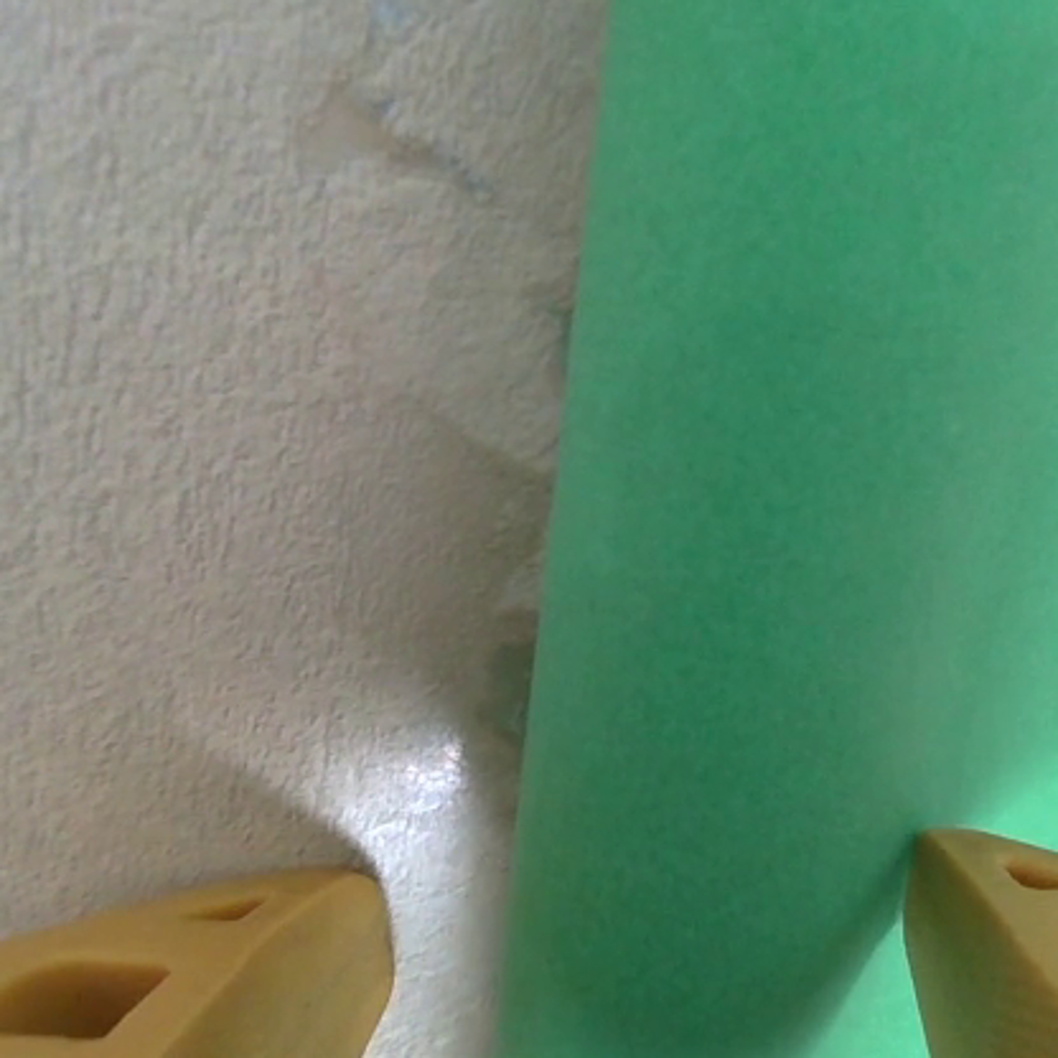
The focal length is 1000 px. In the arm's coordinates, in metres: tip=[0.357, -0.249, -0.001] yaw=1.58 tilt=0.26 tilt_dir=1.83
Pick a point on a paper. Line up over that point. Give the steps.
Paper: at (952, 372)
Where the gripper would land: (618, 879)
Gap right in the picture ≈ 0.027 m
Gap up in the picture ≈ 0.048 m
Picture right, in the arm's axes = (cos(yaw), sin(yaw)) = (cos(1.58), sin(1.58)) = (-0.009, 1.000)
Picture up, in the arm's axes = (-sin(yaw), cos(yaw)) = (-1.000, -0.009)
Move = gap right · picture right + gap up · picture up = 0.027 · (-0.009, 1.000) + 0.048 · (-1.000, -0.009) = (-0.048, 0.027) m
New position = tip + move = (0.357, -0.249) + (-0.048, 0.027) = (0.309, -0.222) m
Length of the move = √((-0.048)² + 0.027²) = 0.055 m
Lined up before the move (within 0.02 m)? 0.055 ≥ 0.02, so no
